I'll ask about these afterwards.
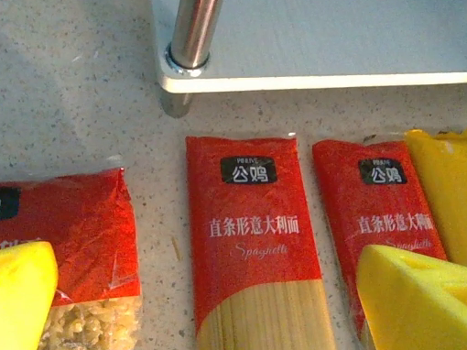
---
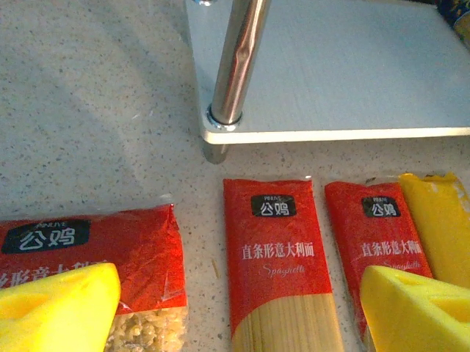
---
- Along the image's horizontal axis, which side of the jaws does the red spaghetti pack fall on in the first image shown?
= right
